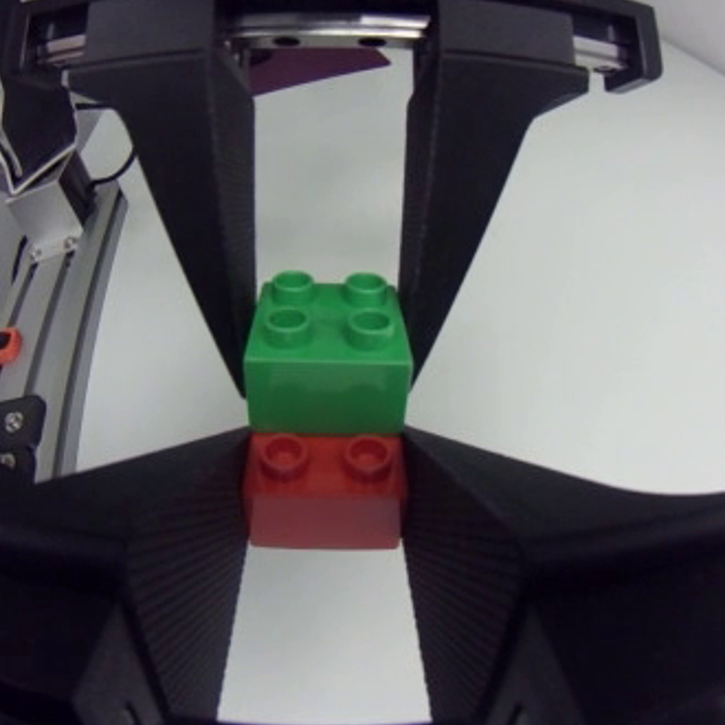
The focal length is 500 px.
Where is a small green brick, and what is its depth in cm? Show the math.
Location: (330, 343)
Edge pixels: (247, 351), (409, 356)
Size in the image = sqrt((409 - 247)^2 + (356 - 351)^2) = 162 px
Physical size: about 3.2 cm
Depth = focal length * physical size / size in the image = 500 * 3.2 / 162 = 9.9 cm
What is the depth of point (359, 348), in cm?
10.0
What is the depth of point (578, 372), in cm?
27.2
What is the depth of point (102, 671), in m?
0.03
